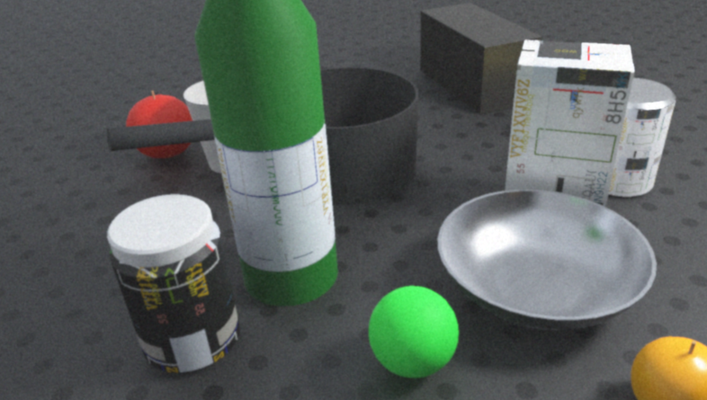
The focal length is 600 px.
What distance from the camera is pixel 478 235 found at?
56.4 centimetres

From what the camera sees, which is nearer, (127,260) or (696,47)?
(127,260)

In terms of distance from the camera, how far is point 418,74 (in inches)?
37.88

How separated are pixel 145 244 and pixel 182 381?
0.123 m

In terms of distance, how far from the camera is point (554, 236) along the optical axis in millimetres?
566

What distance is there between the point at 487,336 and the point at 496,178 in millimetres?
249

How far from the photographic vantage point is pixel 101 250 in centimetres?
61.0

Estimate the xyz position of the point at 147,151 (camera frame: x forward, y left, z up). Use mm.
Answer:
(735, 252, 60)

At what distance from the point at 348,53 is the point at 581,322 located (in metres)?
0.738

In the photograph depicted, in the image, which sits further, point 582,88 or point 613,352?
point 582,88

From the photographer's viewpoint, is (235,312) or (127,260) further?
(235,312)

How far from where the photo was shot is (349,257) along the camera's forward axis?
1.897 ft

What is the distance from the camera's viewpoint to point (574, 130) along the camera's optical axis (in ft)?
1.787

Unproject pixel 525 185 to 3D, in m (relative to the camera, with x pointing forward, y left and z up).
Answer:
(0.591, -0.171, 0.014)

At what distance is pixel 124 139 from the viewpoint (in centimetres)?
55.8

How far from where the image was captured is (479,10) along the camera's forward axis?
35.72 inches

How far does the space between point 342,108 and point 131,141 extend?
0.289 meters
